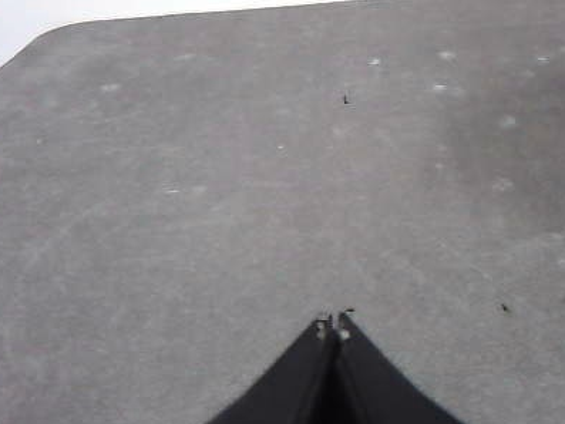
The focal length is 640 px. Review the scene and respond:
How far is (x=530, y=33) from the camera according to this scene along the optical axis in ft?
1.946

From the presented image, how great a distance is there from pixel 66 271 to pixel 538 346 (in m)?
0.250

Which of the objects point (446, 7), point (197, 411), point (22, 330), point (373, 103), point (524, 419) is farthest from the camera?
point (446, 7)

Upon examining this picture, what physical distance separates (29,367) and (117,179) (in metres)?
0.169

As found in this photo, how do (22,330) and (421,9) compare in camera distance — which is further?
(421,9)

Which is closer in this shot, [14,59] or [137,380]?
[137,380]

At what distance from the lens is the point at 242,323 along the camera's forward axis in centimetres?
31.5

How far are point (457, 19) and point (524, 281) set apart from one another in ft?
1.347

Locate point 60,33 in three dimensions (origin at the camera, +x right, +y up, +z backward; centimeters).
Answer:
(-25.5, 20.7, -76.9)

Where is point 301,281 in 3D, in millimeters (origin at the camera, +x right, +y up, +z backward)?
(10, -36, -337)

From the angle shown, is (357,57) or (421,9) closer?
(357,57)

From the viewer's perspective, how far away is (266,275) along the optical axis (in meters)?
0.343

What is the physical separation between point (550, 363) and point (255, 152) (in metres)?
0.256

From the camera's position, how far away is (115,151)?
48.7 centimetres

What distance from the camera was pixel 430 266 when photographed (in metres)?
0.334

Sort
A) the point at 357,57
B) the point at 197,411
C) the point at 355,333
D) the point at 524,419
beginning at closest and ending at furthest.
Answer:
the point at 355,333 < the point at 524,419 < the point at 197,411 < the point at 357,57

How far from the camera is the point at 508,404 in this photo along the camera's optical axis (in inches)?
10.14

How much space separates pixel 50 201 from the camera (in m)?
0.437

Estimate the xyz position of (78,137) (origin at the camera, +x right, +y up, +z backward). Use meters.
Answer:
(-0.158, 0.058, -0.517)

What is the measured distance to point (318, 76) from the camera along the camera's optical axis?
1.860 ft

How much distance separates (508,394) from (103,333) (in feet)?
0.626

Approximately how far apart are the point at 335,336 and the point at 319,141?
355mm

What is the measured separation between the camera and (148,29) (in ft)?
2.432
